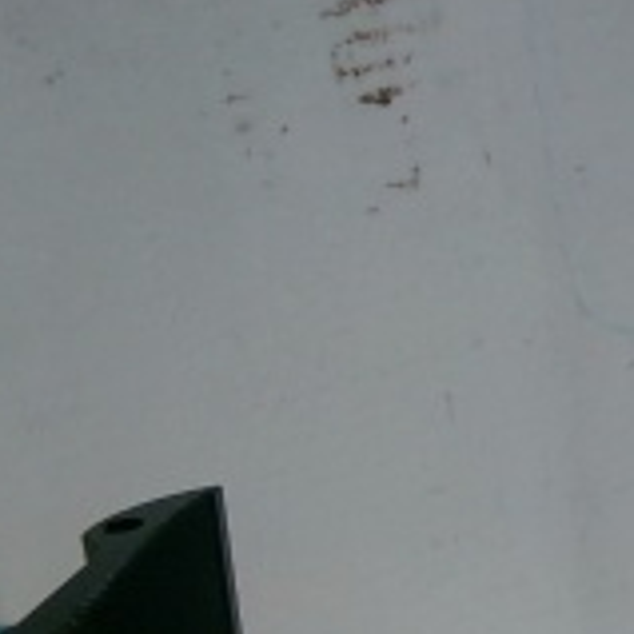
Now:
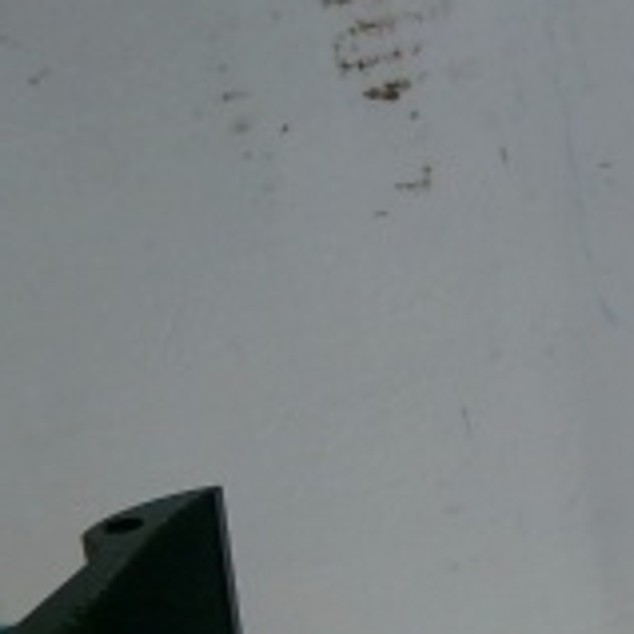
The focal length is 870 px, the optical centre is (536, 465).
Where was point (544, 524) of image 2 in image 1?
[521, 504]
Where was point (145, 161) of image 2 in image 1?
[152, 157]
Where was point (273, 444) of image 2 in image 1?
[267, 426]
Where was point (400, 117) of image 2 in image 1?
[392, 121]
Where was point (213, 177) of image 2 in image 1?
[216, 173]
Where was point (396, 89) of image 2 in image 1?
[389, 95]
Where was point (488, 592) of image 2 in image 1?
[468, 568]
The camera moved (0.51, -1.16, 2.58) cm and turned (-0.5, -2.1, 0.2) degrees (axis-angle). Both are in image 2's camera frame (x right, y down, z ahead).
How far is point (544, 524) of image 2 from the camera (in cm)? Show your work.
Match in image 1: (521, 504)
Lens distortion: small
Corrected for the turn = (521, 504) rotated by (0.5, 2.1, -0.2) degrees = (553, 496)
Shift in y = 496 − 524 = -28 px
Pixels from centre = 496 − 465 = 31 px
Depth = (focal length × move down − pixels from centre × move ahead) ÷ shift = (870 × (-1.16) − 31 × 2.58) ÷ (-28) = (-1009.2 − 79.98) ÷ (-28) = -1089.18 ÷ (-28) = 38.9 cm
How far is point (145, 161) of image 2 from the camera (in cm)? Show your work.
Match in image 1: (152, 157)
Lens distortion: small
Corrected for the turn = (152, 157) rotated by (0.5, 2.1, -0.2) degrees = (187, 154)
Shift in x = 187 − 145 = 42 px
Pixels from centre = 187 − 536 = -349 px
Depth = (focal length × move right − pixels from centre × move ahead) ÷ shift = (870 × 0.51 − (-349) × 2.58) ÷ 42 = (443.7 − (-900.42)) ÷ 42 = 1344.12 ÷ 42 = 32.0 cm
